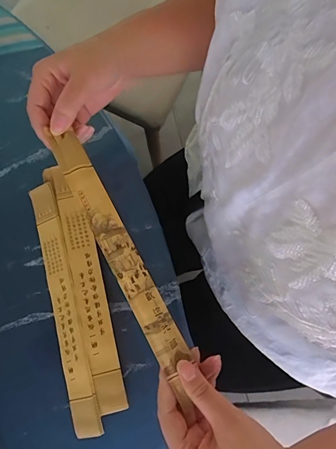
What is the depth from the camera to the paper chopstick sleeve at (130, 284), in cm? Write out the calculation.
Opposite edges: (58, 136), (196, 413)
Real span across the line of sight ≈ 25.9 cm
Span in pixels = √((196 - 58)² + (413 - 136)²) = 309 px
Focal length ≈ 360 px
Distance from the camera = focal length · real span / span in pixels = 360 · 25.9 / 309 = 30.2 cm
